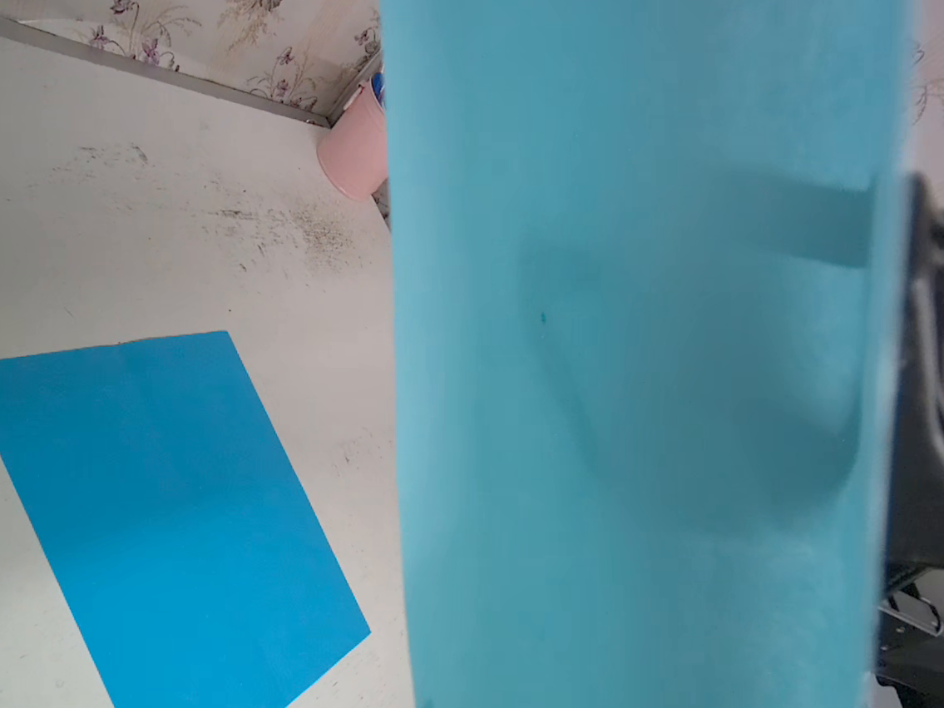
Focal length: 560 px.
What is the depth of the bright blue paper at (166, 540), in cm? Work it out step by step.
Physical size ~ 20.0 cm
Edge pixels: (61, 589), (298, 481)
Size in pixels = sqrt((298 - 61)**2 + (589 - 481)**2) = 260 px
Distance from the camera = focal length * physical size / size in pixels = 560 * 20.0 / 260 = 43.1 cm
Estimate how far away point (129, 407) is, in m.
0.435
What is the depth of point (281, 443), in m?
0.529
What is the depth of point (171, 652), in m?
0.389
